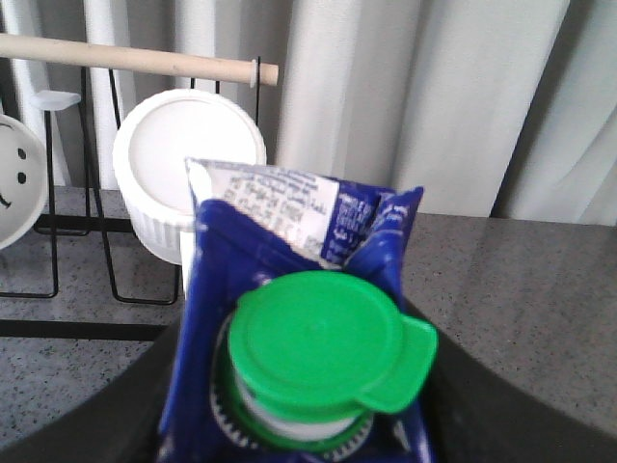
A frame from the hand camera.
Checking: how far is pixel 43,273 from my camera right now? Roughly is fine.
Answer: It's 35 centimetres away.
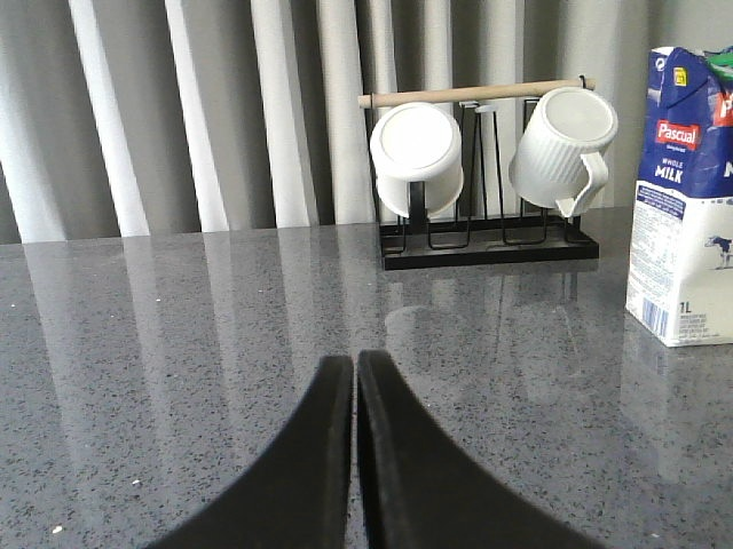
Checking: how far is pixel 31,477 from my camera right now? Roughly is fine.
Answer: It's 32 centimetres away.
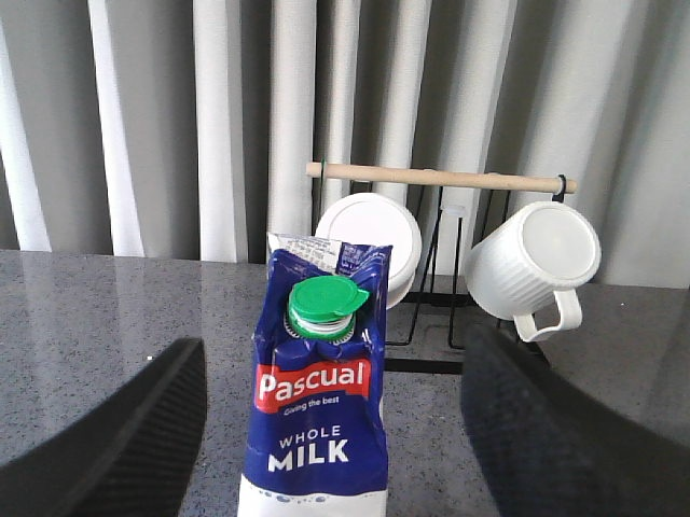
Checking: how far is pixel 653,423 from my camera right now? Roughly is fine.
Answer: It's 46 centimetres away.
